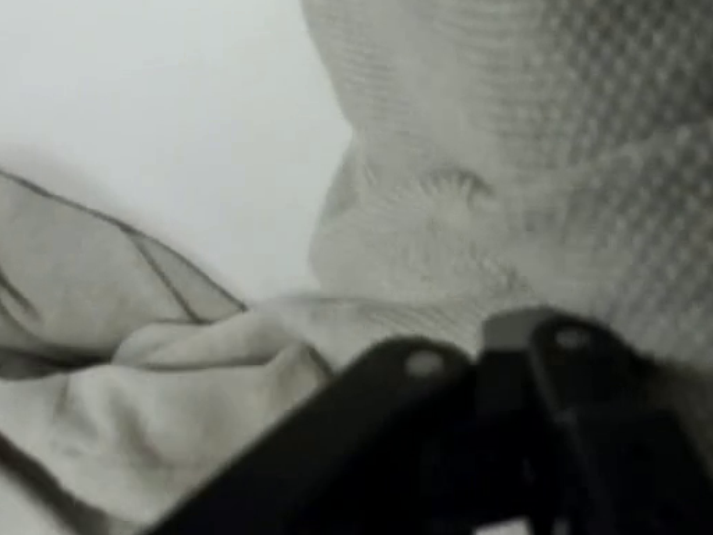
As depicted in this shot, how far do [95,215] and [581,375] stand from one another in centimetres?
32.3

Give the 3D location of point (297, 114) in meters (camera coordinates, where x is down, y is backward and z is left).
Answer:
(-0.048, -0.325, 0.018)

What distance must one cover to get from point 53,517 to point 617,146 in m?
0.330

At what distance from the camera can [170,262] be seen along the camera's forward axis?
39.9 cm

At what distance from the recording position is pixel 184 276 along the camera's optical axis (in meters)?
0.397

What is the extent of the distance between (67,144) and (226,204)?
0.243ft

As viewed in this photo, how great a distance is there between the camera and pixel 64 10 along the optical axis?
35.9cm

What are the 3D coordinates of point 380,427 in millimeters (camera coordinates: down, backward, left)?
(17, -110, -3)

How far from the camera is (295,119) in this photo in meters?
0.327

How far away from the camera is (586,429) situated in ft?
0.319

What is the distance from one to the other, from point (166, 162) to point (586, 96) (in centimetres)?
27.8

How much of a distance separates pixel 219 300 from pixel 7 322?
7.7cm

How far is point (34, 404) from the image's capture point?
0.363 metres

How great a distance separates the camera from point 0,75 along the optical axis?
1.313 ft

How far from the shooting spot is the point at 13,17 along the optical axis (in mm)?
377

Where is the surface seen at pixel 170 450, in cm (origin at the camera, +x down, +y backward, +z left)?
(5.9, -35.1, 5.9)

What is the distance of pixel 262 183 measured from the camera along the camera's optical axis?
1.157ft

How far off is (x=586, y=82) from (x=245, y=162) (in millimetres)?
247
